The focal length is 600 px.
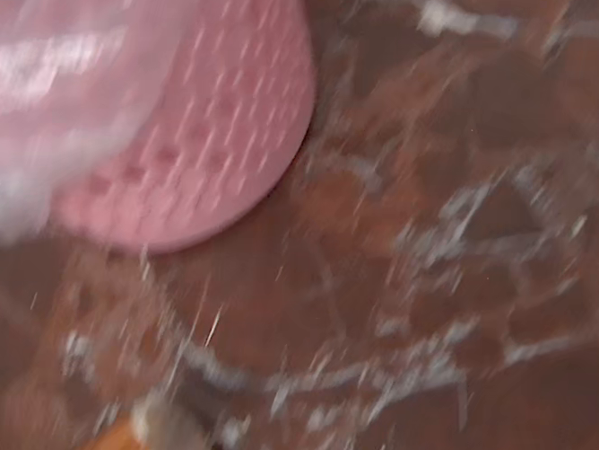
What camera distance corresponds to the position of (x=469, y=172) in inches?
13.62

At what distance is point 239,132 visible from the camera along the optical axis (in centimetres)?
32.6

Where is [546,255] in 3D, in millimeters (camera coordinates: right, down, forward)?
(130, 14, 316)

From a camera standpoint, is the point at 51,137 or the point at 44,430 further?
the point at 44,430

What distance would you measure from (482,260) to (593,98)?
11.4cm

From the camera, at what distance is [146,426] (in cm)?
27.5

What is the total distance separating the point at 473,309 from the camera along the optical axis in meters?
0.32

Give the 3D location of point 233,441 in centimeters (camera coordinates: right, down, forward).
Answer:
(-3.4, 10.5, 32.3)

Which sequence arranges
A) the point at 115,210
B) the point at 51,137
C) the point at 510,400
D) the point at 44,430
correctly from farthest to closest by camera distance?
the point at 44,430 → the point at 115,210 → the point at 510,400 → the point at 51,137

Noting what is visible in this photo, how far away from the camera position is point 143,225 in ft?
1.15

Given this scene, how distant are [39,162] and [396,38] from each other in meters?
0.25

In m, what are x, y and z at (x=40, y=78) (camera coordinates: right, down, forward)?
(-0.091, -0.049, 0.214)

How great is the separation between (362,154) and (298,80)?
2.28 inches

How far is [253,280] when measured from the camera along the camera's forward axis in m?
0.36

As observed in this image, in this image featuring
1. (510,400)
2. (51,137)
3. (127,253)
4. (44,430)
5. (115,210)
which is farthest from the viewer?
(127,253)

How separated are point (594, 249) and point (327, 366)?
15.0 cm

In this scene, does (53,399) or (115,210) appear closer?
(115,210)

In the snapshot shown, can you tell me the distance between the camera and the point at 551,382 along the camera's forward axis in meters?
0.29

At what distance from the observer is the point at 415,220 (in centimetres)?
34.4

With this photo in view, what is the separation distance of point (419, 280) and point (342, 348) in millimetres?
53

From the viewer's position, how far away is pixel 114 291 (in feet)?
1.26

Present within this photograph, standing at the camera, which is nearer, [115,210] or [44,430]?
[115,210]

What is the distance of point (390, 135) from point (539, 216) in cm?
9.9
